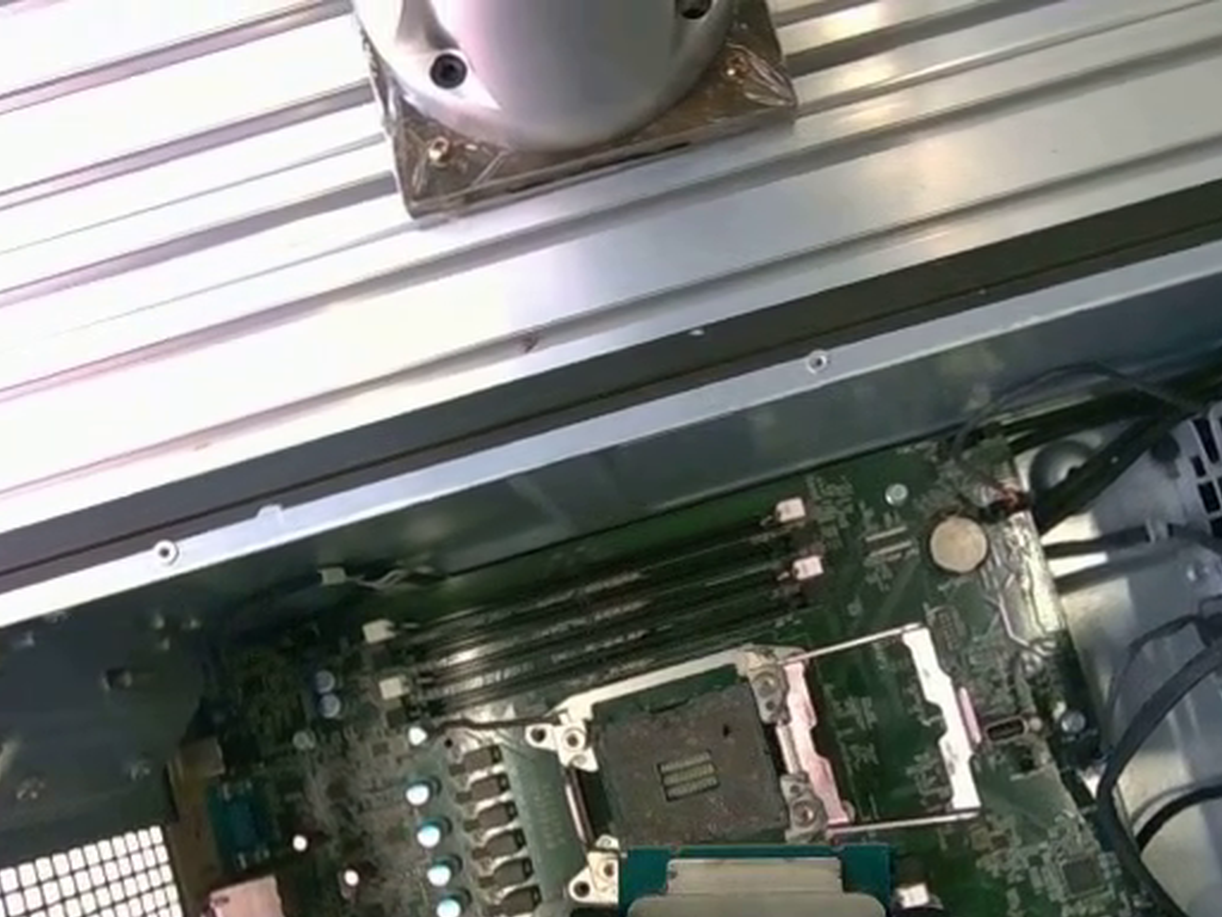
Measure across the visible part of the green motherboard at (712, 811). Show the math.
True size ~ 28.3 cm
Edges: (284, 908), (1094, 726)
Size in the image = sqrt((1094 - 284)**2 + (908 - 726)**2) = 830 px
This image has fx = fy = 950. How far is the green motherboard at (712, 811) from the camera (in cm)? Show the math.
Depth = focal length * true size / size in the image = 950 * 28.3 / 830 = 32.4 cm
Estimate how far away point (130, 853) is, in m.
0.281
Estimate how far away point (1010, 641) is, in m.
0.334
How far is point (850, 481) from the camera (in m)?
0.339
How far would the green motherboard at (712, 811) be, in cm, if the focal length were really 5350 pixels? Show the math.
Depth = focal length * true size / size in the image = 5350 * 28.3 / 830 = 182.4 cm
